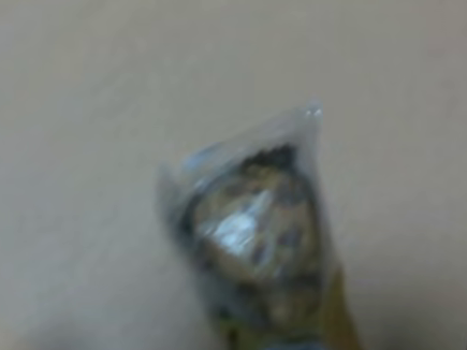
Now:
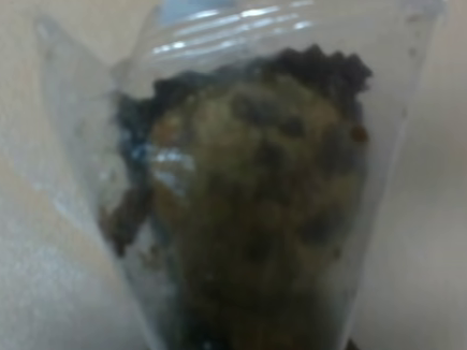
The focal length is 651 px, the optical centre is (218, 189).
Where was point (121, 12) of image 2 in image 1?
hidden
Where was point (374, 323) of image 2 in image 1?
out of view
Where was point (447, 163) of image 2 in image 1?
out of view
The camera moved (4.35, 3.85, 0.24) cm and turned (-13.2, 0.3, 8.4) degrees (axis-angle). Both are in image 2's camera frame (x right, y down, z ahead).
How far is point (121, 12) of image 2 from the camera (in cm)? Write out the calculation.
Match in image 1: hidden, so can't triangulate
Depth by eye ≈ 19.7 cm
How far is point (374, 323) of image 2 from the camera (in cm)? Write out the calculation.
Match in image 1: out of view, so can't triangulate
Depth by eye ≈ 25.3 cm
